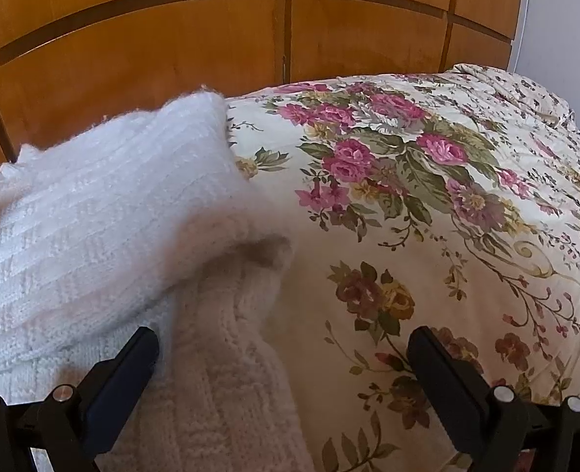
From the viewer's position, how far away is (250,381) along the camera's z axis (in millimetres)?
90

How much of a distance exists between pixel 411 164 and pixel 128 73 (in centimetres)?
32.1

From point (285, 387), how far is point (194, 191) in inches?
3.44

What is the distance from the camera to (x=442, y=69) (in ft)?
1.715

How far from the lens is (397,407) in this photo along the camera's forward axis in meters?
0.091

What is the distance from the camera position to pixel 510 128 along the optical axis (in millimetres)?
317

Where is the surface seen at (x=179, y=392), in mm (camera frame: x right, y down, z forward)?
(-37, 52, 86)

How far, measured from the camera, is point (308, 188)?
0.596 ft

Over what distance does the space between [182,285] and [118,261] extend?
0.035 m

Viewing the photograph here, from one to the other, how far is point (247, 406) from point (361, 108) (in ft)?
0.924

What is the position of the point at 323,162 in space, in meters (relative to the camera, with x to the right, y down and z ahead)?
(0.024, -0.051, 0.206)

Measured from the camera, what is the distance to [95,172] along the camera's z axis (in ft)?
0.541

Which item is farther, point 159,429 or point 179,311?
point 179,311

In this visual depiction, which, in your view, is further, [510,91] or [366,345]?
[510,91]

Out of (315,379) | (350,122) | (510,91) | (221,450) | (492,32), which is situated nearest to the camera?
(221,450)

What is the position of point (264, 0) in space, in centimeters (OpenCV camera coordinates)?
(-3.1, -30.1, 29.8)

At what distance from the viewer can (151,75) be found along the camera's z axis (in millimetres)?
299

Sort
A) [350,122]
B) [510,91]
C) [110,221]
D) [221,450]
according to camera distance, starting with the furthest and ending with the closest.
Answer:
[510,91], [350,122], [110,221], [221,450]

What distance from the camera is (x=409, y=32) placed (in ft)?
1.393

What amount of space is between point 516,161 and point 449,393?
29.8cm

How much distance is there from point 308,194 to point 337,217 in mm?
24

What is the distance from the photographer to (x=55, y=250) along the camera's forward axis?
0.121 meters

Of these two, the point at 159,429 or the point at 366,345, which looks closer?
the point at 159,429
